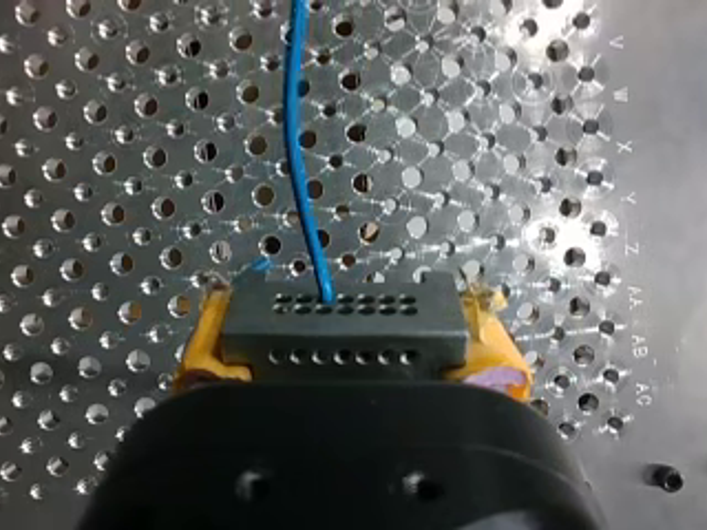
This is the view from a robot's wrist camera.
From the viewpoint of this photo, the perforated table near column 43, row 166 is 26.1 cm away.
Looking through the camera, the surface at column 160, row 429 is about 8.1 cm away.
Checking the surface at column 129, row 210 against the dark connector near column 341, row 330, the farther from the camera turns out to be the surface at column 129, row 210.
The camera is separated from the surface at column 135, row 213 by 26.3 cm.
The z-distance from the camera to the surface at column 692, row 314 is 27.0 cm.
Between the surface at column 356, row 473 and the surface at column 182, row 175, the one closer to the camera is the surface at column 356, row 473.
